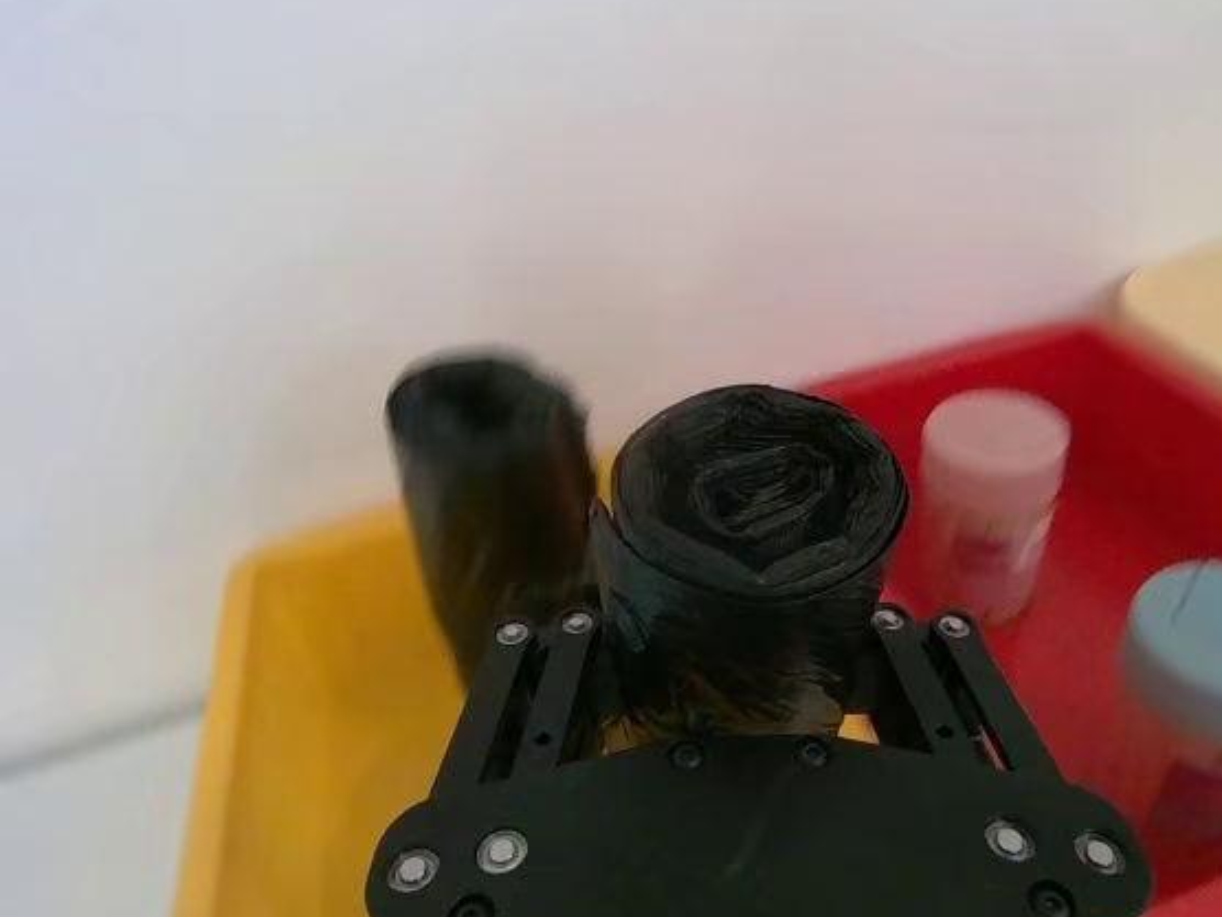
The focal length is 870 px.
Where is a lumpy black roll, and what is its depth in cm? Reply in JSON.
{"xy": [486, 432], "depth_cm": 20.9}
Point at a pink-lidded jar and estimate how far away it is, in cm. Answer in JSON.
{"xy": [994, 443], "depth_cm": 31.7}
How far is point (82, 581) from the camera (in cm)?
31.0
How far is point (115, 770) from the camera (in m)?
0.339
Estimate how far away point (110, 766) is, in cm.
34.0
